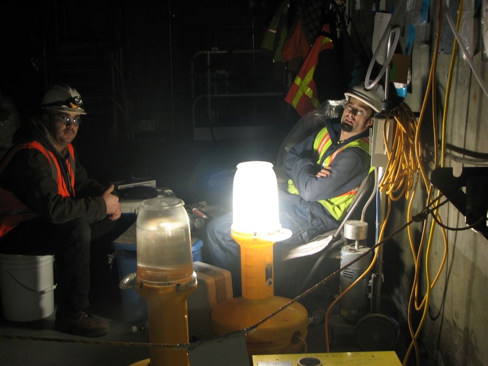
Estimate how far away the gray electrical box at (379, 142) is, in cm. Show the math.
Opposite edges: (384, 118), (378, 167)
Real size ≈ 24.6 cm
Size in the image = √((384 - 378)² + (167 - 118)²) = 49 px
Focal length ≈ 540 px
Depth = focal length × real size / size in the image = 540 × 24.6 / 49 = 271.1 cm
